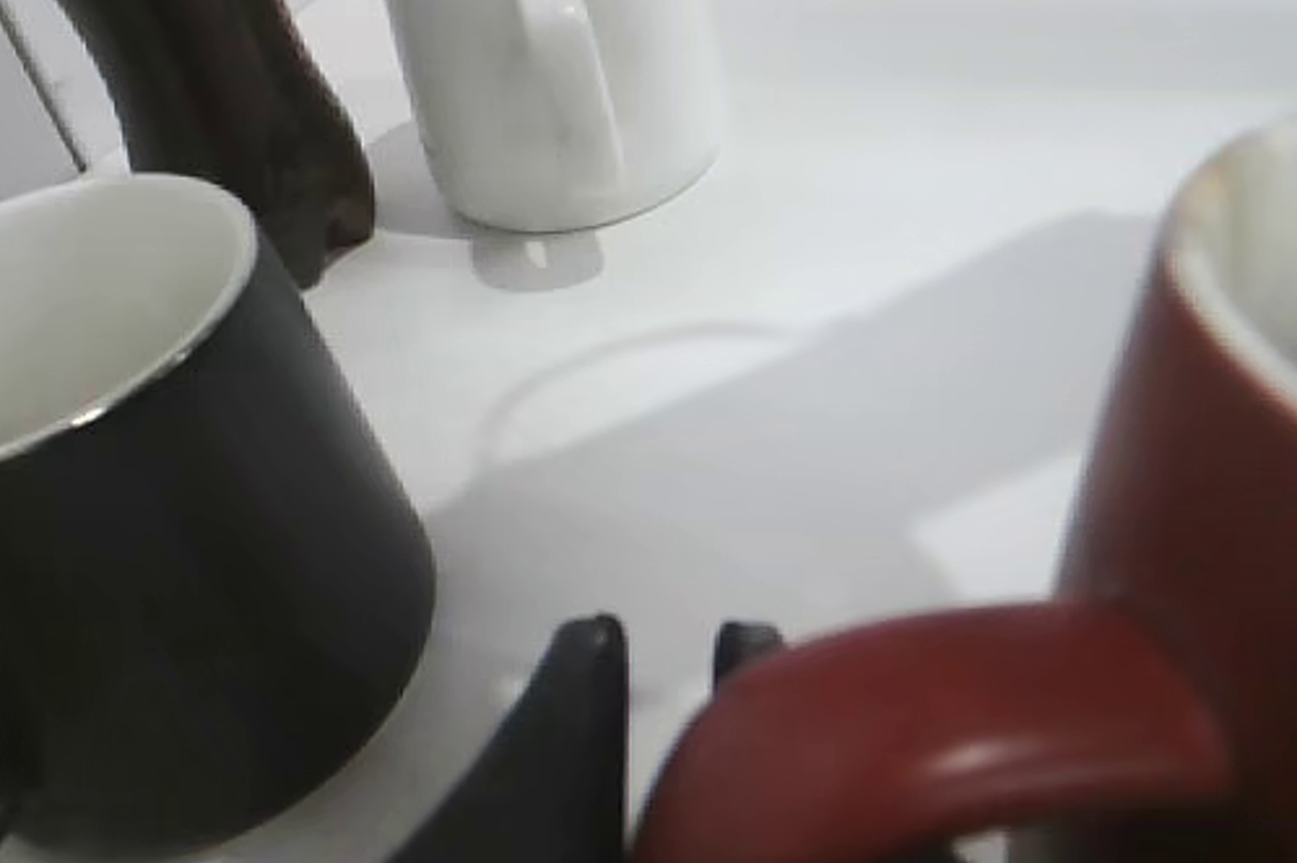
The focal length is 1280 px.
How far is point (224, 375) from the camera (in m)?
0.19
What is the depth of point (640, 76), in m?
0.33
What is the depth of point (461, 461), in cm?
28.6
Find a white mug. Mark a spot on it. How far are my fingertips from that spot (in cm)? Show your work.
Where the fingertips would meet: at (666, 747), depth ≈ 12.0 cm
White mug: at (552, 37), depth ≈ 30.4 cm
Ahead = object depth - fingertip depth = 30.4 - 12.0 = 18.4 cm
Right of the fingertips ≈ -2.3 cm
Down from the fingertips ≈ -11.4 cm
Total distance = sqrt(ahead^2 + right^2 + down^2) = sqrt(18.4^2 + (-2.3)^2 + (-11.4)^2) = 21.8 cm
